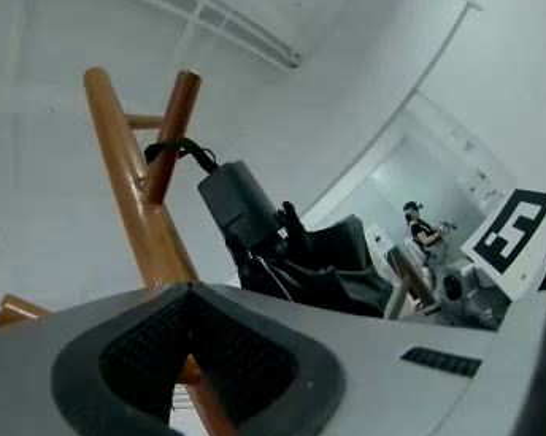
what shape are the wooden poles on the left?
they're long, round cylinders with rounded ends.

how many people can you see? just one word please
one

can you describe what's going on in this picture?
it's a tilted, wide-angle view of a white room, with a dark padded gripper at the bottom. a brown wooden stand with pegs rises on the left, and a black item hangs from it by a strap. off to the right there's a person in a dark cap and a white card with a black square pattern.

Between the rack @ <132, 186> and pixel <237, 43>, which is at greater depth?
Pixel <237, 43>.

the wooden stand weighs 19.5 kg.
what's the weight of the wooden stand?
19.5 kg

